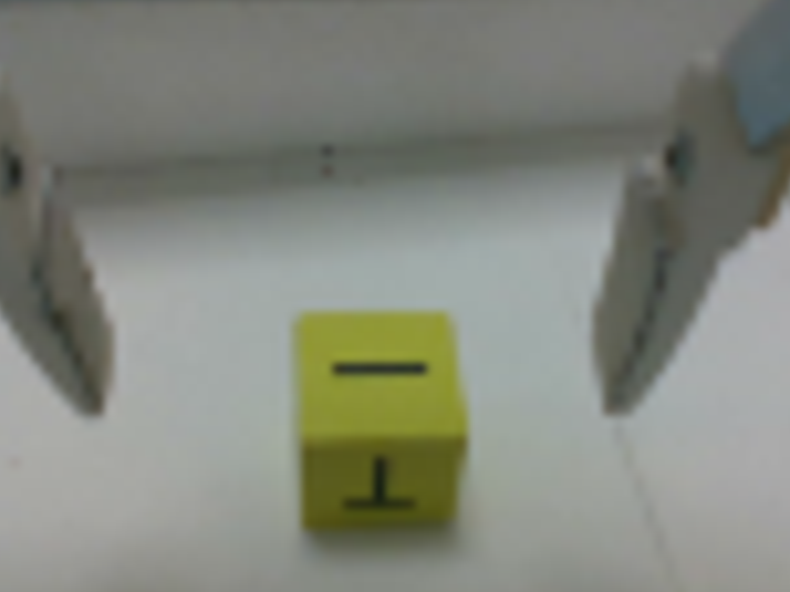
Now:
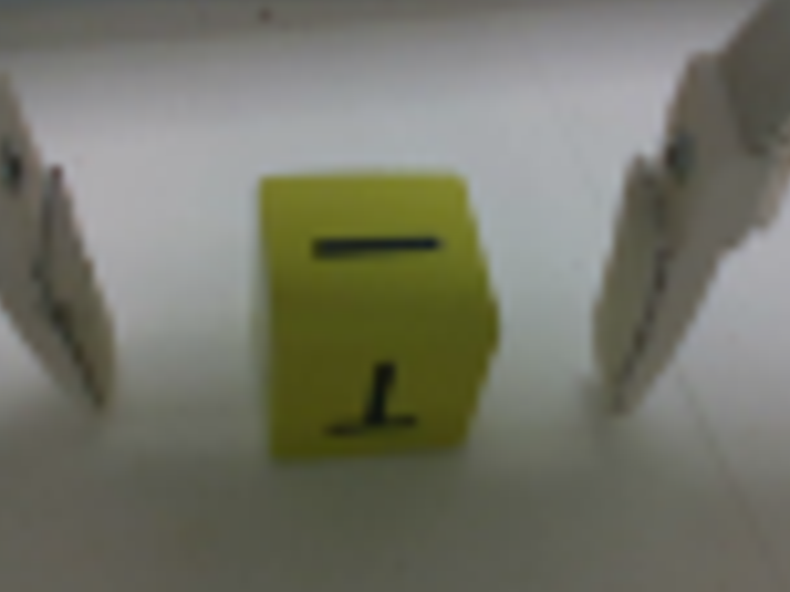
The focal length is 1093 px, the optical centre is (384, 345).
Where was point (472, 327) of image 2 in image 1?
[446, 432]
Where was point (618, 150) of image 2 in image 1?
[602, 283]
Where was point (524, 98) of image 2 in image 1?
[528, 239]
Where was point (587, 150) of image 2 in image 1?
[575, 283]
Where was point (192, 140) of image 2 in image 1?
[257, 272]
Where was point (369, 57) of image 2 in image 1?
[403, 203]
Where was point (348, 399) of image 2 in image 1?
[356, 484]
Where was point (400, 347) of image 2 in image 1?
[392, 446]
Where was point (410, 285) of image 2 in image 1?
[402, 399]
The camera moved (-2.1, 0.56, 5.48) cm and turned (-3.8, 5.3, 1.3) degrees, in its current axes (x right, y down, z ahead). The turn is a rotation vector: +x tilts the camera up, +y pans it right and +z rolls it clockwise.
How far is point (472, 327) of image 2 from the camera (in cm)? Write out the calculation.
Same point in image 1: (446, 432)
Lens distortion: small
Without the rotation = (446, 432) rotated by (3.8, -5.3, -1.3) degrees = (346, 359)
Disparity in x = 346 − 472 = -126 px
Pixels from centre = 346 − 384 = -38 px
Depth = (focal length × move right − pixels from centre × move ahead) / disparity = (1093 × (-2.1) − (-38) × 5.48) / (-126) = (-2295.3 − (-208.24)) / (-126) = -2087.06 / (-126) = 16.6 cm
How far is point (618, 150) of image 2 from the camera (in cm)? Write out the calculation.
Same point in image 1: (602, 283)
Lens distortion: small
Without the rotation = (602, 283) rotated by (3.8, -5.3, -1.3) degrees = (497, 207)
Disparity in x = 497 − 618 = -121 px
Pixels from centre = 497 − 384 = 113 px
Depth = (focal length × move right − pixels from centre × move ahead) / disparity = (1093 × (-2.1) − 113 × 5.48) / (-121) = (-2295.3 − 619.24) / (-121) = -2914.54 / (-121) = 24.1 cm
